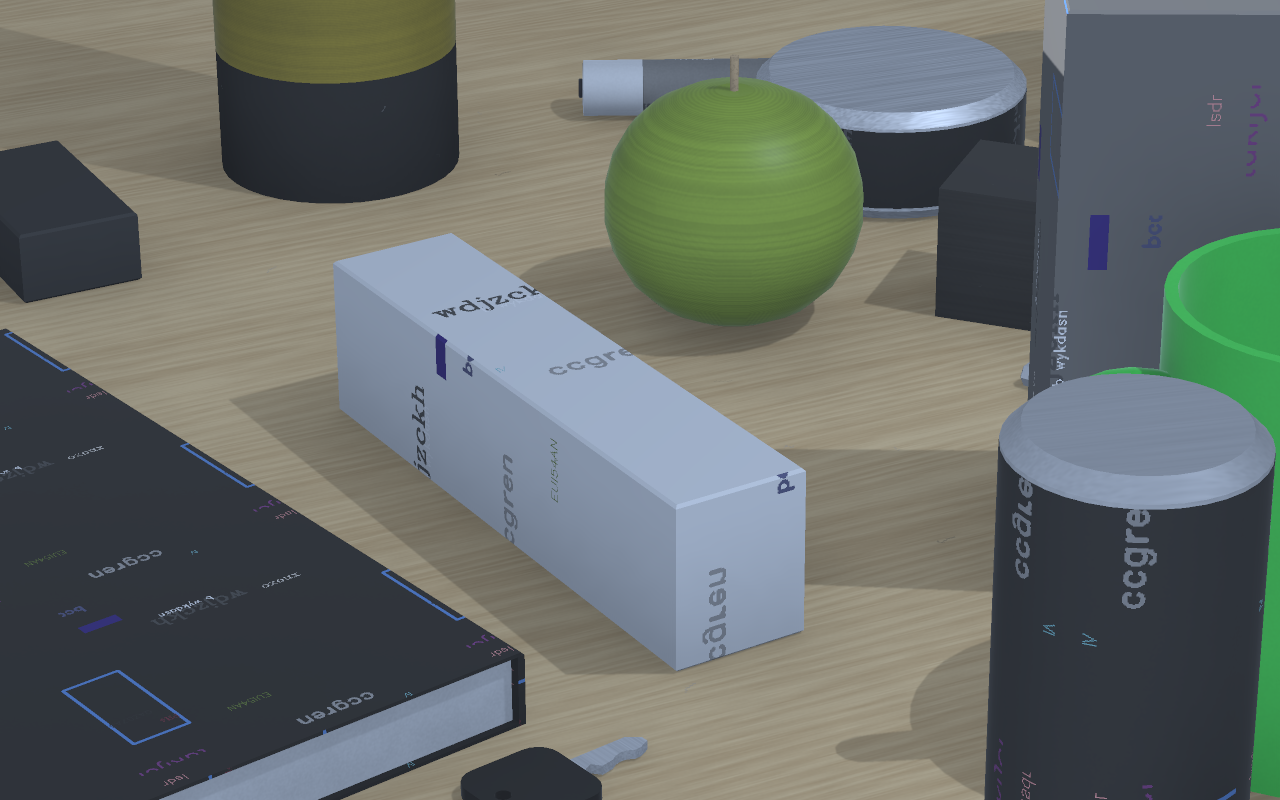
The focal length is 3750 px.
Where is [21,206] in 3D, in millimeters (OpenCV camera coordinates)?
(-184, -57, 1113)

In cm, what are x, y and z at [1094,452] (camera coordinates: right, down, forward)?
(8.6, 1.0, 71.1)

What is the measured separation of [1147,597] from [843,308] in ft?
1.296

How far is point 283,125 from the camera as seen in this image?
3.813 feet

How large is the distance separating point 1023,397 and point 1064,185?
15.8 centimetres

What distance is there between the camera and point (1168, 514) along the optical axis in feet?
2.301

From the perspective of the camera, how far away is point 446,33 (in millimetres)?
1173

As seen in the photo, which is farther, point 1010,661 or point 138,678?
point 138,678

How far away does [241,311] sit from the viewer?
3.600 ft

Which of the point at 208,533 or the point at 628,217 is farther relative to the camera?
the point at 628,217

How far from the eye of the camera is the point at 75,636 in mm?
883

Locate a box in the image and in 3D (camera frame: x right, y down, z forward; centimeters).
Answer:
[574,449], at (-1.6, 1.2, 92.2)

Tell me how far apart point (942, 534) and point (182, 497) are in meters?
0.195

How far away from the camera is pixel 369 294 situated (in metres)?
1.002

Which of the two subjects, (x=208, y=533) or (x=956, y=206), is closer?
(x=208, y=533)

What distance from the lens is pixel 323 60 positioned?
1.150 metres

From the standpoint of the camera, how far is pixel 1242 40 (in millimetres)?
875

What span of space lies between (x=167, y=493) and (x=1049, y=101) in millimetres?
242
